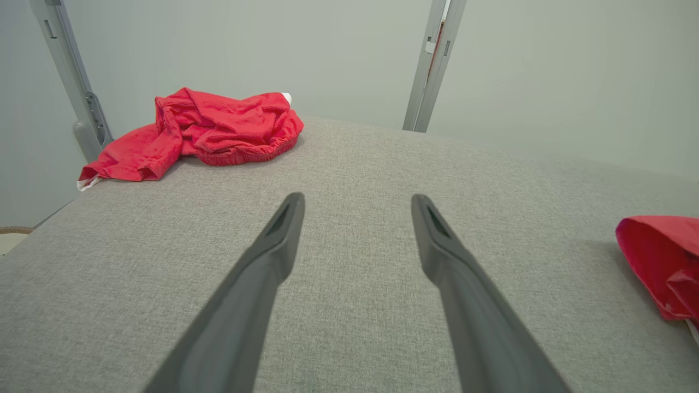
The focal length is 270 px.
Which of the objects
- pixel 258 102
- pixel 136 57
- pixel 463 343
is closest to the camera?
pixel 463 343

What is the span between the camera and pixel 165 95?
0.796 m

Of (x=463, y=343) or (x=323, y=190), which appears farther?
(x=323, y=190)

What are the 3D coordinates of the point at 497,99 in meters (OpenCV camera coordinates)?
(0.411, -0.247, 0.729)

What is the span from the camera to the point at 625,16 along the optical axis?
1.940 ft

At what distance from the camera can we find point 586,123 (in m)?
0.741

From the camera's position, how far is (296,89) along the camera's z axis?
0.758 meters

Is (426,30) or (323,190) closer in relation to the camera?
(323,190)

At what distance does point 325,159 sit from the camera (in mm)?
347

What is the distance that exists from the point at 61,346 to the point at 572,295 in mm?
379

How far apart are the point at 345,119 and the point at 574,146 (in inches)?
27.43

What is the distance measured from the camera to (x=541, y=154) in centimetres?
46.4

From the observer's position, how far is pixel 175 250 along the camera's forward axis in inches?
8.49

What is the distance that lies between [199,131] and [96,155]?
56.9cm

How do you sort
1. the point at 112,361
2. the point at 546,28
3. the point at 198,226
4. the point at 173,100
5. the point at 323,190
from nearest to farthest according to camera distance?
the point at 112,361 < the point at 198,226 < the point at 323,190 < the point at 173,100 < the point at 546,28

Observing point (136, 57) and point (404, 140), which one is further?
point (136, 57)

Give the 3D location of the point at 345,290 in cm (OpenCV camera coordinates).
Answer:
(-0.2, 7.9, 20.4)

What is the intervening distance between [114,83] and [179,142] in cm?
74.9

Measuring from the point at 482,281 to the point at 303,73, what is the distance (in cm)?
76.3

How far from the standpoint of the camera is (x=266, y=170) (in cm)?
31.4

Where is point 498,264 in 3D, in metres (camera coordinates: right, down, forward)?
(0.135, 0.069, 0.237)

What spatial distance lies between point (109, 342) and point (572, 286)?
0.357 meters

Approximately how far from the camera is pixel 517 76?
0.692m
